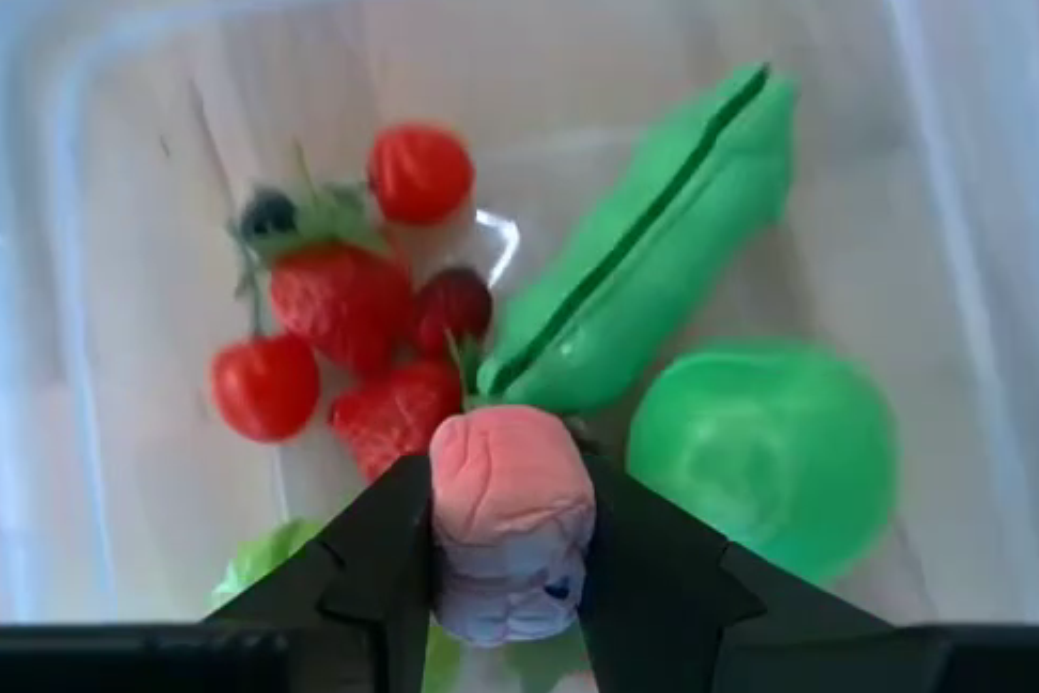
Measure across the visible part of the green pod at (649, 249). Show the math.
True size ≈ 3.0 cm
Edge pixels: (597, 204), (705, 298)
Apparent size = √((705 − 597)² + (298 − 204)²) = 143 px
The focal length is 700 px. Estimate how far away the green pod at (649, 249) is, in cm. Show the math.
Distance from the camera = focal length × true size ÷ apparent size = 700 × 3.0 ÷ 143 = 14.7 cm
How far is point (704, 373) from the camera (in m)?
0.137
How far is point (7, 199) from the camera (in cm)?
18.0
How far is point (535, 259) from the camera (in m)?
0.171
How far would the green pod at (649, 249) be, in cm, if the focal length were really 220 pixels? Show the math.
Distance from the camera = focal length × true size ÷ apparent size = 220 × 3.0 ÷ 143 = 4.6 cm
